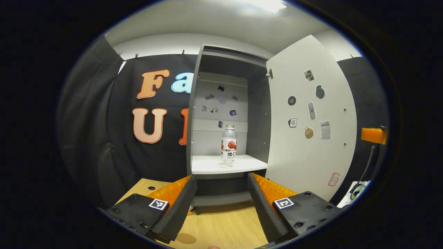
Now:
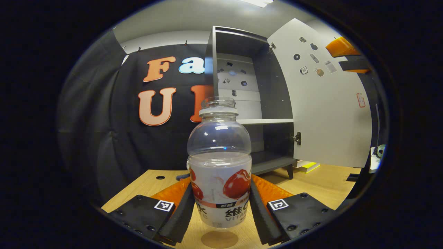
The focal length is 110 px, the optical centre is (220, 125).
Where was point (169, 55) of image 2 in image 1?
[164, 68]
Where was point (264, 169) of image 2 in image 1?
[227, 204]
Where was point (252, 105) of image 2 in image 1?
[238, 137]
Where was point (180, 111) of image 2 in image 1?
[169, 133]
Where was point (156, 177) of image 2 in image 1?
[148, 188]
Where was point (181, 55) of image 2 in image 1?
[175, 68]
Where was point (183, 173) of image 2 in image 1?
hidden
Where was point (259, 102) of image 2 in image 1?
[246, 134]
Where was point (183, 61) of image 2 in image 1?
[177, 76]
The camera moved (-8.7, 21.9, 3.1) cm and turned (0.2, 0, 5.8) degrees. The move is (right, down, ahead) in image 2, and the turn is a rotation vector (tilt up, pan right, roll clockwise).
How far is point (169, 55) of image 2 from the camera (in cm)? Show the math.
Match in image 1: (164, 68)
Lens distortion: too large to triangulate
Depth by eye ≈ 76.0 cm
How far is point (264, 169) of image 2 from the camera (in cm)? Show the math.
Match in image 1: (227, 204)
Lens distortion: too large to triangulate
Depth by eye ≈ 34.6 cm
